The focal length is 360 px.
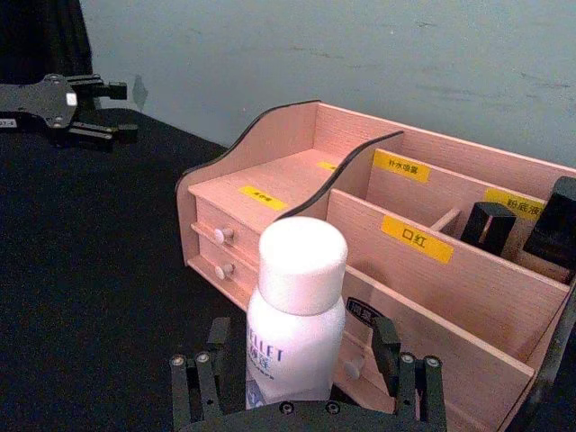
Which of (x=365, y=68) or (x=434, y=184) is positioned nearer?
(x=434, y=184)

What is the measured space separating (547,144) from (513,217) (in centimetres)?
17.5

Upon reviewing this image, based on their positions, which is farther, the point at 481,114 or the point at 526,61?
the point at 481,114

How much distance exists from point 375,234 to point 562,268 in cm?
11.1

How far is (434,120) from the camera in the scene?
396mm

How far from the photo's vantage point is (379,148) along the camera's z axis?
0.304m

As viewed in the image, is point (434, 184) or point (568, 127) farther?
point (568, 127)

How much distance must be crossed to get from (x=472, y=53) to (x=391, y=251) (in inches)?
9.33

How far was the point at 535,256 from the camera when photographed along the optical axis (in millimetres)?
209

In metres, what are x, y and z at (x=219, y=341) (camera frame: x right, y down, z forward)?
(-0.029, 0.054, 0.152)

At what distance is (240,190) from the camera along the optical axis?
31.1 cm

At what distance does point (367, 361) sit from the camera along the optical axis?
9.20 inches

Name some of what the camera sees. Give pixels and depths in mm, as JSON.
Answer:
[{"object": "rounded cap", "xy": [302, 264], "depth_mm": 130}, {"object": "box", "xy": [269, 184], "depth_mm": 324}]

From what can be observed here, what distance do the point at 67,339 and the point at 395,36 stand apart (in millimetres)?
429

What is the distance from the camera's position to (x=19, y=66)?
0.789 metres

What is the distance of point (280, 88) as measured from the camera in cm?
52.5

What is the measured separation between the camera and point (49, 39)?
794mm

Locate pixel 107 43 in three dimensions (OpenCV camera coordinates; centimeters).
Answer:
(-40.7, -39.5, 80.2)
